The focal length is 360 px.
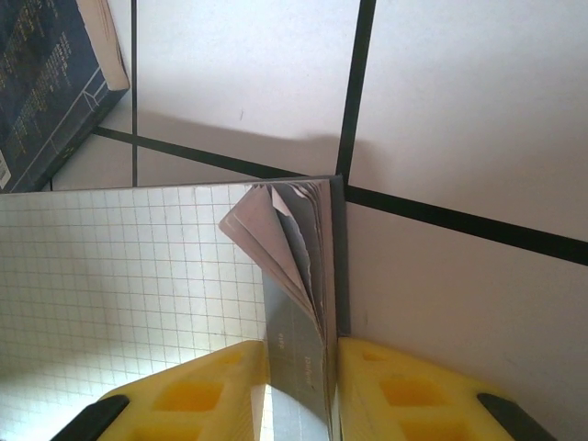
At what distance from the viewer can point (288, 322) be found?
8.9 centimetres

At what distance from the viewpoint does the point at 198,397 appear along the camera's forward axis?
7.1 cm

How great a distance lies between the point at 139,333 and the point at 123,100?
0.307 ft

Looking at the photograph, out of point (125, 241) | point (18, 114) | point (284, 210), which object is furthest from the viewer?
point (18, 114)

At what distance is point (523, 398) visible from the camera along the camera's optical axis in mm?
69

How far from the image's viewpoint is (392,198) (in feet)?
0.263

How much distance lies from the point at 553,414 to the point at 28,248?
0.511ft

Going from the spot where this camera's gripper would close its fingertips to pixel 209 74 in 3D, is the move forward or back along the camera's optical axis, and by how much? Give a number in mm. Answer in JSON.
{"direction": "forward", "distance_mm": 20}

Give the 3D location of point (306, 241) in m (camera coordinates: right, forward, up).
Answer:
(0.003, 0.083, -0.004)

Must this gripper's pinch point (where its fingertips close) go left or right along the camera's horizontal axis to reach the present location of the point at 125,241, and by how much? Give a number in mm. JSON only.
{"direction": "left", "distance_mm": 52}

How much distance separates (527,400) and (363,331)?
0.117ft

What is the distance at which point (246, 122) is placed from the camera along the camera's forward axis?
0.105 metres

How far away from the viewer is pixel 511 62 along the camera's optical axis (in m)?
0.063

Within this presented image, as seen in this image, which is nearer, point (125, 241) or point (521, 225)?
point (521, 225)

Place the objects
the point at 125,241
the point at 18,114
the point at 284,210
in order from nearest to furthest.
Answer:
the point at 284,210 → the point at 125,241 → the point at 18,114

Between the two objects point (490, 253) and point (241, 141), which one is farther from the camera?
point (241, 141)

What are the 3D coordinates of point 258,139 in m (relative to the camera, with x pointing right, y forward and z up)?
(-0.010, 0.103, 0.024)

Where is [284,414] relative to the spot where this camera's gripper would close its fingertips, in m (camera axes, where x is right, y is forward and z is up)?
(-0.005, 0.002, -0.016)

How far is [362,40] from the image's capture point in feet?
0.260

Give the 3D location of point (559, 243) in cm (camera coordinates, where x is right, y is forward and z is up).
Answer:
(4.6, 6.2, -0.3)

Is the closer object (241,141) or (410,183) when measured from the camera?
(410,183)

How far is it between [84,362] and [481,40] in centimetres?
15.2

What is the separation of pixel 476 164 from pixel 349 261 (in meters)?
0.036

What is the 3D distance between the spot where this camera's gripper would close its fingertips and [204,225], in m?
0.043

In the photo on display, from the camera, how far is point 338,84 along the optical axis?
0.085 metres

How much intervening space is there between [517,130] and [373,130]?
0.028m

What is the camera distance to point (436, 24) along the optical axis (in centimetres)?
6.9
